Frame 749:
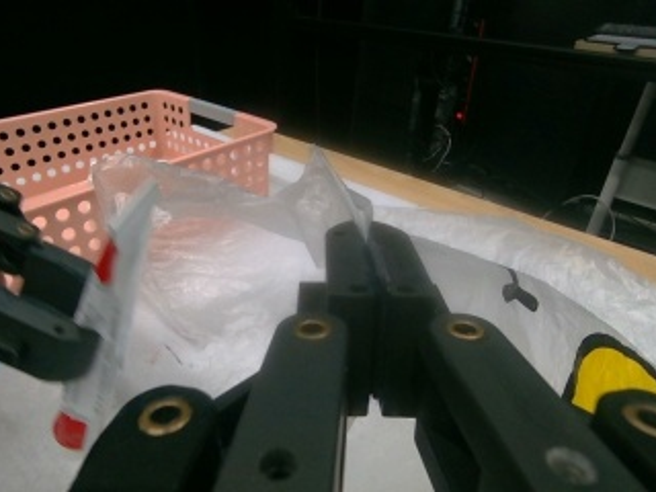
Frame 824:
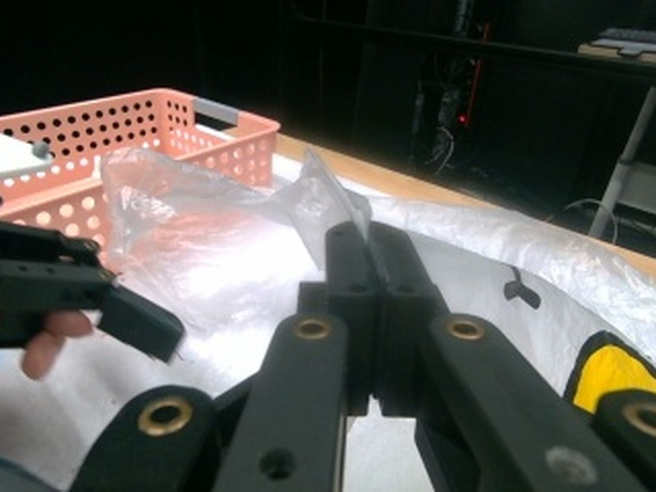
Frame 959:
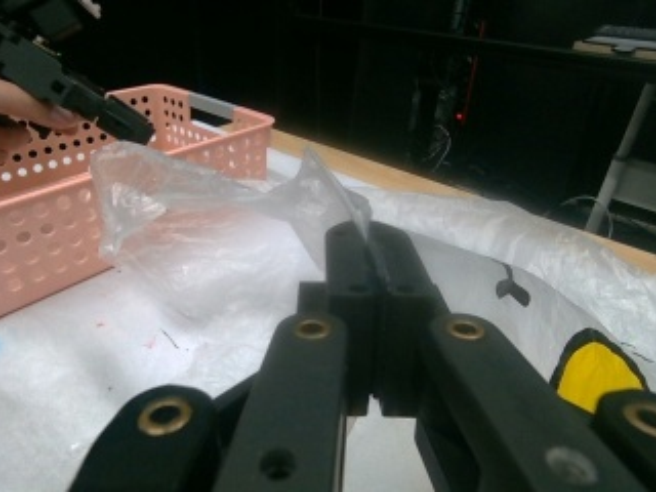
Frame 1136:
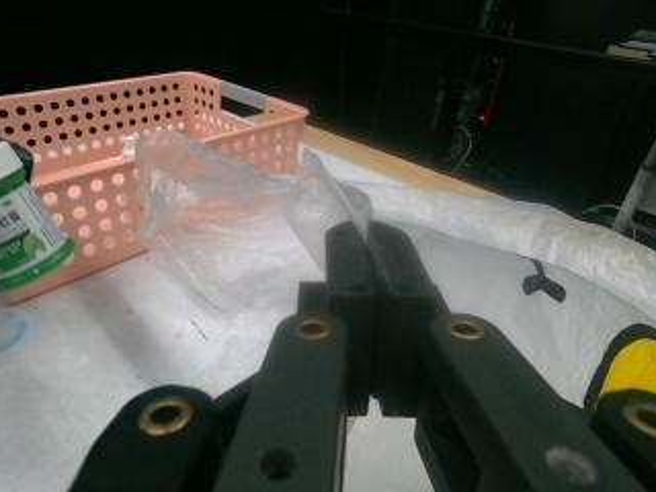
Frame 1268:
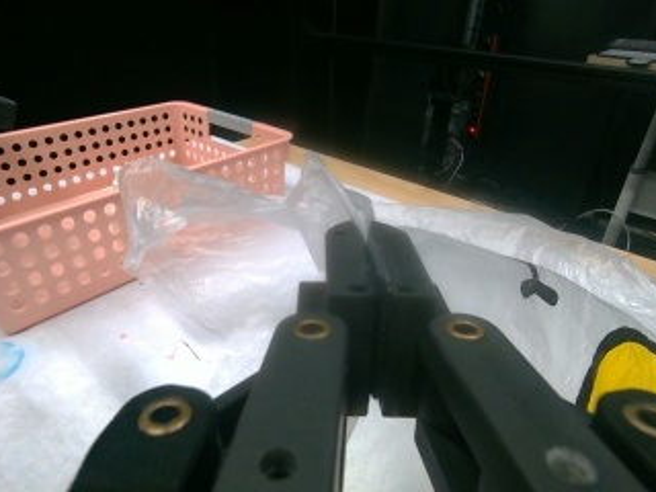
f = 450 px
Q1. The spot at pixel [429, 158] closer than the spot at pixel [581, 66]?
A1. no

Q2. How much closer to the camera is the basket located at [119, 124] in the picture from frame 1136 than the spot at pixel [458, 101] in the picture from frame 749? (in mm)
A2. 1426 mm

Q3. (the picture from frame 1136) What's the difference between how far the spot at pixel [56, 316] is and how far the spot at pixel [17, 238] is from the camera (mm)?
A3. 109 mm

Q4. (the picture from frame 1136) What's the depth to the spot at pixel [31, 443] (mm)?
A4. 216 mm

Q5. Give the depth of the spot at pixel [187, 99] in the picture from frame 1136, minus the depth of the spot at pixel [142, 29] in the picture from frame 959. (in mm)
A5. -604 mm

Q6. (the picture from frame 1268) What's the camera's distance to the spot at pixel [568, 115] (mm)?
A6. 1600 mm

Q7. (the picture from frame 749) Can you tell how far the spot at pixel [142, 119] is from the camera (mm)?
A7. 525 mm

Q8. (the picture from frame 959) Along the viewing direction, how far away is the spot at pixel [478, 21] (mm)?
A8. 1860 mm

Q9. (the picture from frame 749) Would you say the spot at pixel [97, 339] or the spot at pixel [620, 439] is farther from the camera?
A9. the spot at pixel [97, 339]

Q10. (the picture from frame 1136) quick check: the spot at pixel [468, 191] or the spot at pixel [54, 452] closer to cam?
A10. the spot at pixel [54, 452]

